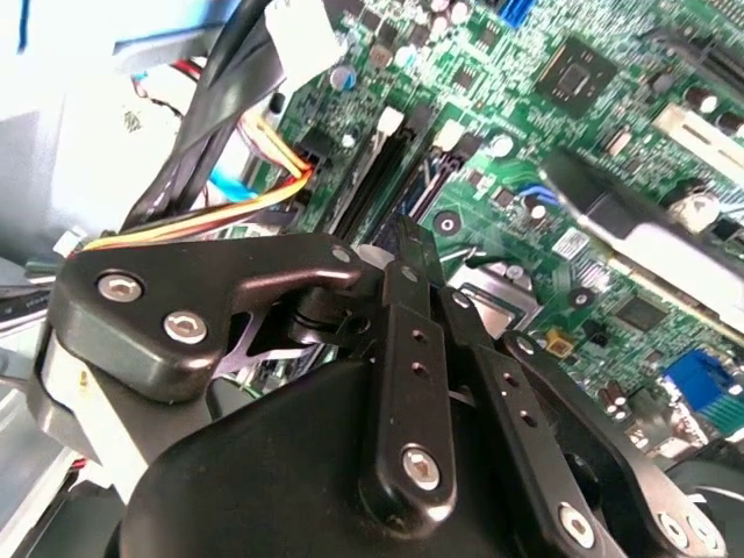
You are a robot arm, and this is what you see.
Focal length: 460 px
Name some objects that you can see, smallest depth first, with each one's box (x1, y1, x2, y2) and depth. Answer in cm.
1. white plastic connector: [265, 0, 344, 90]; 9.8 cm
2. black cable bundle: [122, 0, 285, 231]; 10.7 cm
3. yellow wire: [243, 114, 310, 172]; 13.9 cm
4. yellow wire: [244, 127, 302, 179]; 14.3 cm
5. white plastic connector: [653, 103, 744, 187]; 15.7 cm
6. green computer motherboard: [279, 0, 744, 396]; 16.5 cm
7. white plastic connector: [52, 227, 87, 258]; 22.8 cm

